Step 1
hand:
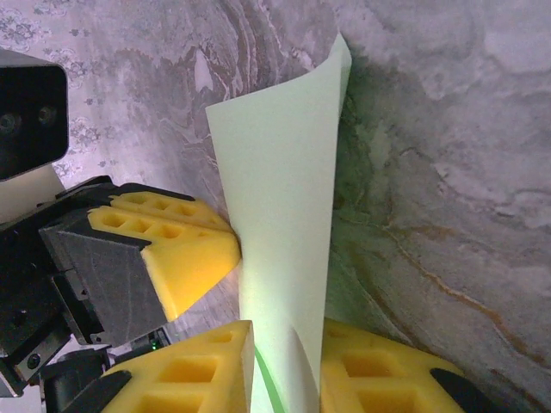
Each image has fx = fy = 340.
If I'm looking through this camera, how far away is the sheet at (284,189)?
9.3cm
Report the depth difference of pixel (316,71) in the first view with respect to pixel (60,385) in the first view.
-29.7cm
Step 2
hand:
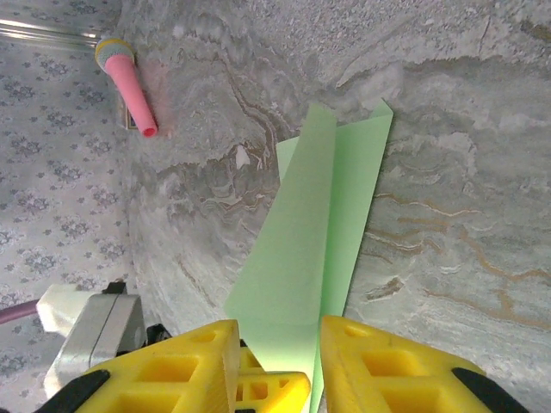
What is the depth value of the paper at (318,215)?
17.4cm
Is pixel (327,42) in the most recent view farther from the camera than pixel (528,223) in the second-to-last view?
yes
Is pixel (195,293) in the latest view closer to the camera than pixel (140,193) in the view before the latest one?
no
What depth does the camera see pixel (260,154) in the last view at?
23.7cm
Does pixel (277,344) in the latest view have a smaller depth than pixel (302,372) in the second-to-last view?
no
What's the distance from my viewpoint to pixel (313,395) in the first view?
8.1cm
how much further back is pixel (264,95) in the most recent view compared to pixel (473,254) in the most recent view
10.2cm
